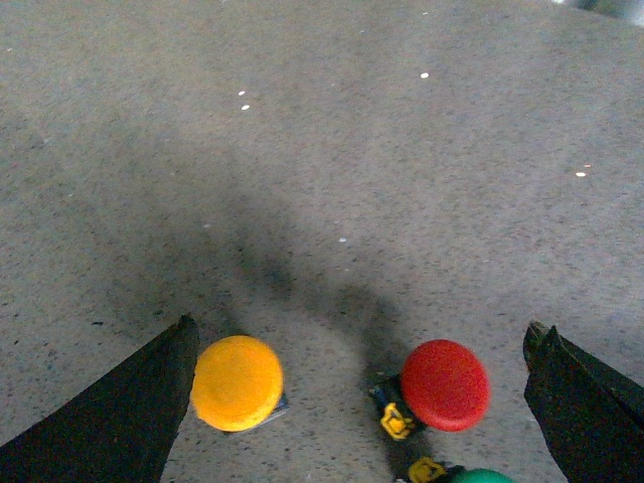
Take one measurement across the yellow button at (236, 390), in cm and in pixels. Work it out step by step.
True size ≈ 3.8 cm
Edge pixels: (231, 336), (241, 430)
Size in pixels = √((241 - 231)² + (430 - 336)²) = 95 px
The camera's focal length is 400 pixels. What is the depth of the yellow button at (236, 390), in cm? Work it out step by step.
Depth = focal length × true size / size in pixels = 400 × 3.8 / 95 = 16.0 cm
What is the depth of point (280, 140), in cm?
33.7
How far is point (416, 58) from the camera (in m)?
0.42
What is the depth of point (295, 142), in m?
0.34
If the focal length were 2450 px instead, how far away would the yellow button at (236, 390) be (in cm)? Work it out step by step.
Depth = focal length × true size / size in pixels = 2450 × 3.8 / 95 = 98.0 cm
